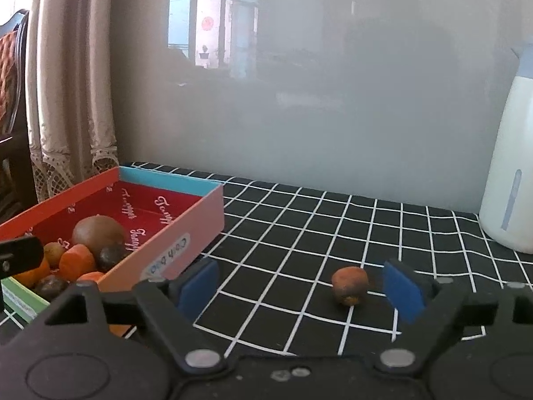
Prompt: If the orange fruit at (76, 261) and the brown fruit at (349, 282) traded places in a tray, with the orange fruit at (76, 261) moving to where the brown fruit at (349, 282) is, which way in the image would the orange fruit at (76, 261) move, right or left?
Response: right

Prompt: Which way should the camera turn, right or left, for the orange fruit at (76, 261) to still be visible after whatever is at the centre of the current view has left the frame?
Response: left

